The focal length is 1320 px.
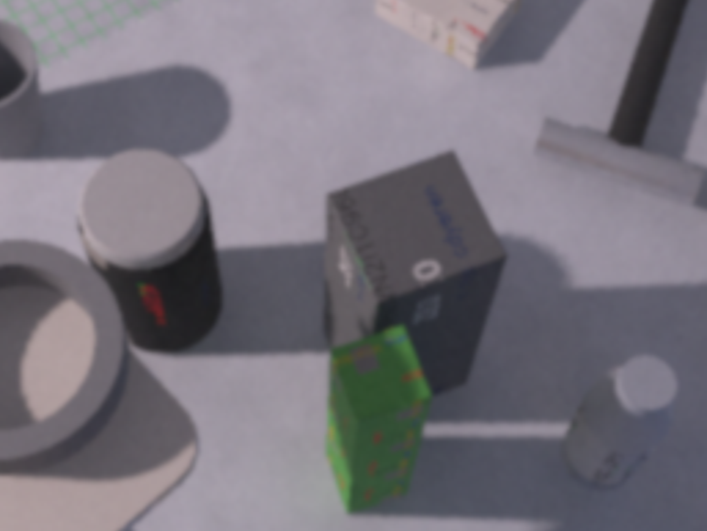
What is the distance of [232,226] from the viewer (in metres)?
0.873

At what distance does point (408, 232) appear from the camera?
2.168 feet

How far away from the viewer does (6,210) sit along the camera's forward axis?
2.866 feet

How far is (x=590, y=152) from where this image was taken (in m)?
0.877

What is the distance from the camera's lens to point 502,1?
918 millimetres

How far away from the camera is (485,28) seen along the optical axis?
2.978 feet

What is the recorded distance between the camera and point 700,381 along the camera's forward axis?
839mm
